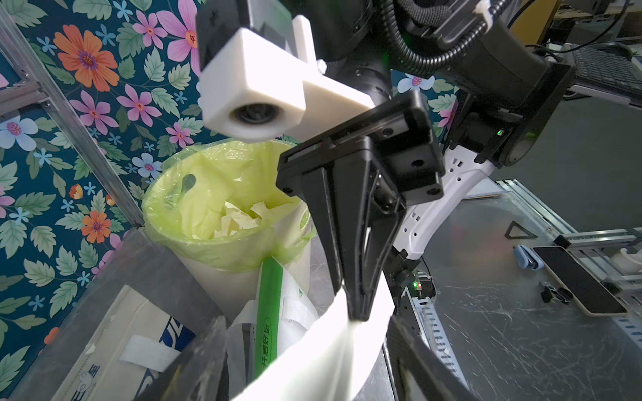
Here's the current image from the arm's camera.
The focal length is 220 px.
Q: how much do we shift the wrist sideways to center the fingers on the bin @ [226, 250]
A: 4 in left
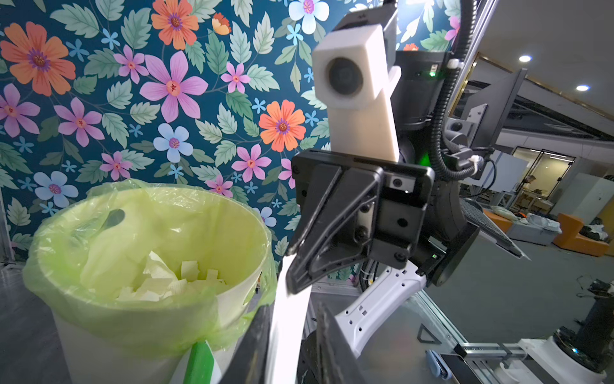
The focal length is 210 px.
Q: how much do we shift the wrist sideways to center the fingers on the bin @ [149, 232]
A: 10 in left
